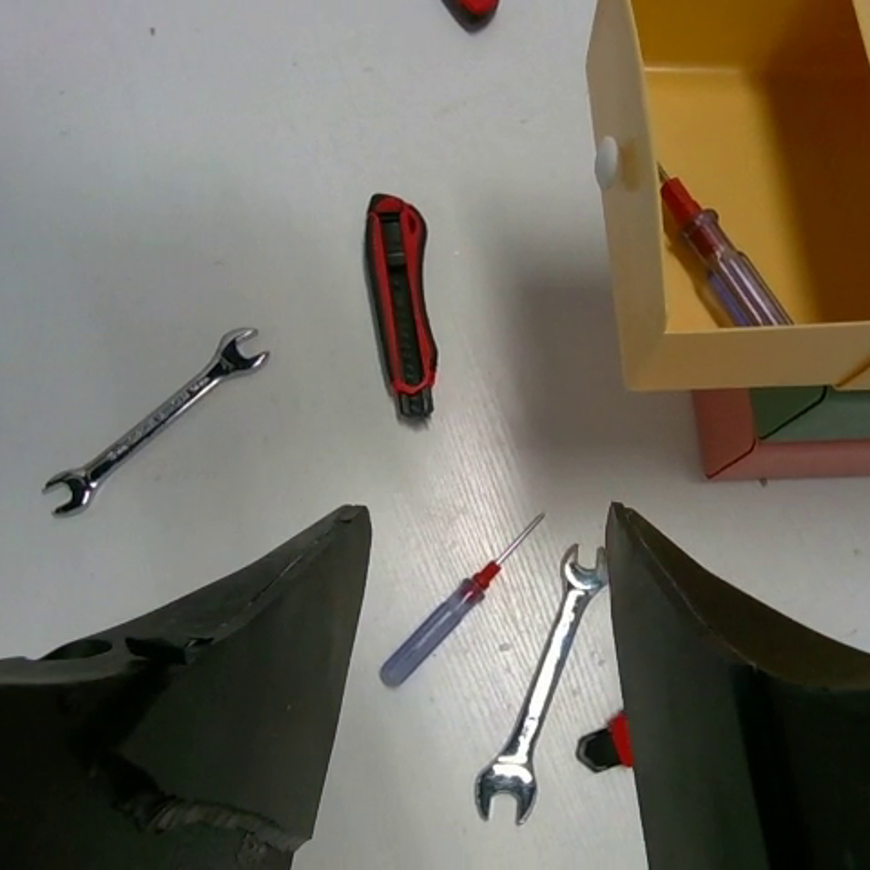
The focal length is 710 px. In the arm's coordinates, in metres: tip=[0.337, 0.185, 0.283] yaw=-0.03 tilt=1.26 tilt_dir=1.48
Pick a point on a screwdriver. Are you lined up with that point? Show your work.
Screwdriver: at (466, 597)
Spot straight below the gripper: (427, 645)
Error right in the picture ≈ 0.020 m
Error up in the picture ≈ 0.027 m
Picture right, in the arm's axes = (cos(yaw), sin(yaw)) = (cos(-0.03), sin(-0.03)) = (1.000, -0.030)
Picture up, in the arm's axes = (-sin(yaw), cos(yaw)) = (0.030, 1.000)
Move = error right · picture right + error up · picture up = 0.020 · (1.000, -0.030) + 0.027 · (0.030, 1.000) = (0.021, 0.026) m
Target = tip + move = (0.337, 0.185) + (0.021, 0.026) = (0.358, 0.211) m
Distance to move = √(0.021² + 0.026²) = 0.033 m
Lined up (within 0.02 m)? 0.033 ≥ 0.02, so no
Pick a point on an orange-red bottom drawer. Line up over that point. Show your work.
Orange-red bottom drawer: at (736, 454)
Spot straight below the gripper: (427, 645)
Error right in the picture ≈ 0.168 m
Error up in the picture ≈ 0.104 m
Picture right, in the arm's axes = (cos(yaw), sin(yaw)) = (cos(-0.03), sin(-0.03)) = (1.000, -0.030)
Picture up, in the arm's axes = (-sin(yaw), cos(yaw)) = (0.030, 1.000)
Move = error right · picture right + error up · picture up = 0.168 · (1.000, -0.030) + 0.104 · (0.030, 1.000) = (0.171, 0.099) m
Target = tip + move = (0.337, 0.185) + (0.171, 0.099) = (0.508, 0.284) m
Distance to move = √(0.171² + 0.099²) = 0.198 m
Lined up to begin with (within 0.02 m)? 0.198 ≥ 0.02, so no
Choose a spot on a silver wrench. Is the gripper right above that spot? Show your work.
Silver wrench: at (229, 363)
Spot straight below the gripper: (427, 645)
Error right in the picture ≈ -0.127 m
Error up in the picture ≈ 0.162 m
Picture right, in the arm's axes = (cos(yaw), sin(yaw)) = (cos(-0.03), sin(-0.03)) = (1.000, -0.030)
Picture up, in the arm's axes = (-sin(yaw), cos(yaw)) = (0.030, 1.000)
Move = error right · picture right + error up · picture up = -0.127 · (1.000, -0.030) + 0.162 · (0.030, 1.000) = (-0.122, 0.166) m
Target = tip + move = (0.337, 0.185) + (-0.122, 0.166) = (0.215, 0.351) m
Distance to move = √((-0.122)² + 0.166²) = 0.206 m
Lined up (within 0.02 m)? 0.206 ≥ 0.02, so no
